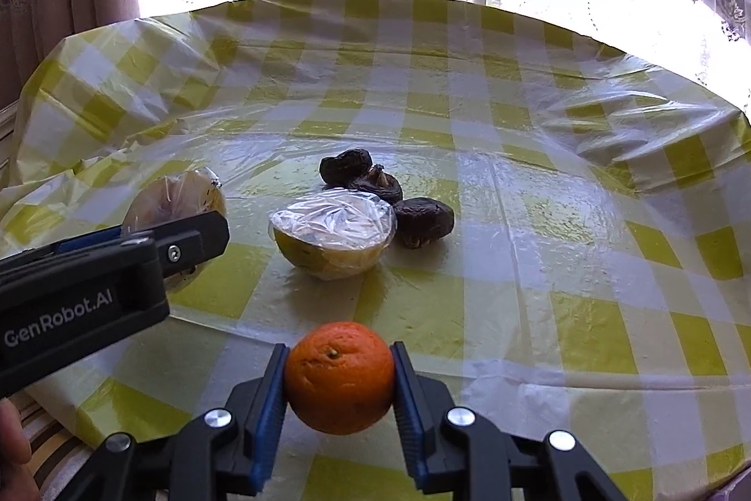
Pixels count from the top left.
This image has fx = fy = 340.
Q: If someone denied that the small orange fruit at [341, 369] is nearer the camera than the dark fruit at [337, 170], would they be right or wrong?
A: wrong
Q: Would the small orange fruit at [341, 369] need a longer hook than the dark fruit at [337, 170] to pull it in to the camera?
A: no
